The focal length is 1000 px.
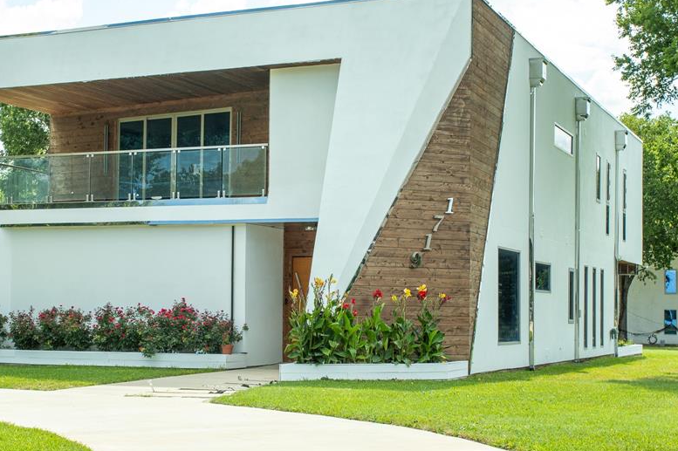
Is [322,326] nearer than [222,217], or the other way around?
[322,326]

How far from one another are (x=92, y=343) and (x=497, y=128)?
31.4ft

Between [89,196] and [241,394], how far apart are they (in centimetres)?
939

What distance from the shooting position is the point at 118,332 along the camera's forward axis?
2078cm

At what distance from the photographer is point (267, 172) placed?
68.5ft

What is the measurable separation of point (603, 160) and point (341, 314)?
47.7ft

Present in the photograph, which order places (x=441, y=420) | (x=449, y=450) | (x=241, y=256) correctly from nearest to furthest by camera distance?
1. (x=449, y=450)
2. (x=441, y=420)
3. (x=241, y=256)

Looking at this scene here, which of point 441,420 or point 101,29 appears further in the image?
point 101,29

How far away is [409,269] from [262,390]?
4662 mm

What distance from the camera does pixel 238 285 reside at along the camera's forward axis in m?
20.5

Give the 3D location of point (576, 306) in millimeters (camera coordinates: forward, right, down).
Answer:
(26019, 6176, 2112)

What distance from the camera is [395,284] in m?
18.4

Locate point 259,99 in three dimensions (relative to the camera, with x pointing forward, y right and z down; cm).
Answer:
(2283, -182, -287)

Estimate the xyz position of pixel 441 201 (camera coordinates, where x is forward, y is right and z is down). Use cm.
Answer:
(1857, 191, -44)

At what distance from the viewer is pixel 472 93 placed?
18.9 meters

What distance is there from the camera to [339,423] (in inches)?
453

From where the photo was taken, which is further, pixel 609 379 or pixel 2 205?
pixel 2 205

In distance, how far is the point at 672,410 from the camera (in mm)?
13089

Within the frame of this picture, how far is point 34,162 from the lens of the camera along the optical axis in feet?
73.8

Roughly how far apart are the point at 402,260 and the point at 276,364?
4581 mm

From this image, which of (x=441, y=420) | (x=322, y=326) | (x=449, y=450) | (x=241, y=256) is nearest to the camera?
(x=449, y=450)

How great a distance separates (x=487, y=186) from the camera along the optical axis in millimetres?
19591

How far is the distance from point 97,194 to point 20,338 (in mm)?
3520
